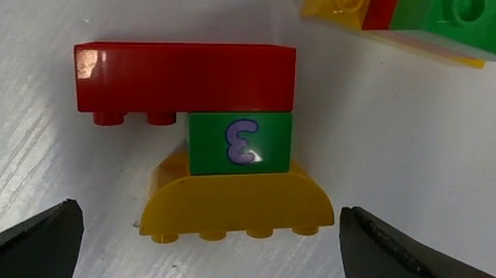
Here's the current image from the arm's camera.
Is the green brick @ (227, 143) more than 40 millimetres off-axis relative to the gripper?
no

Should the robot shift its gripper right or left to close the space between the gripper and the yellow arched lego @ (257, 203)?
right

